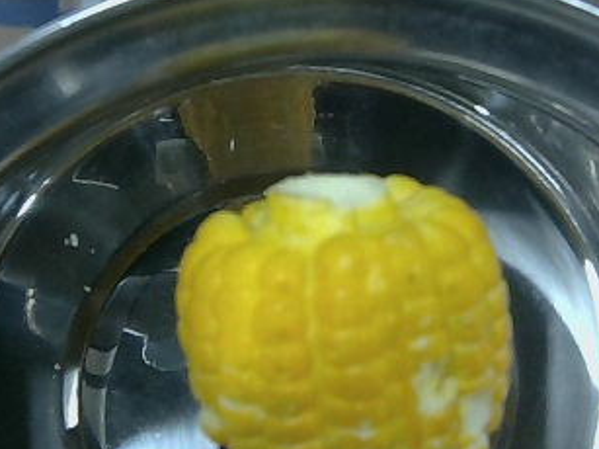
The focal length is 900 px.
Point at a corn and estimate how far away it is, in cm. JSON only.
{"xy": [342, 305], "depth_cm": 12.8}
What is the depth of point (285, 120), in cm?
23.6
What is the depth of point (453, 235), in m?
0.135
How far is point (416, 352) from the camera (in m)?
0.130
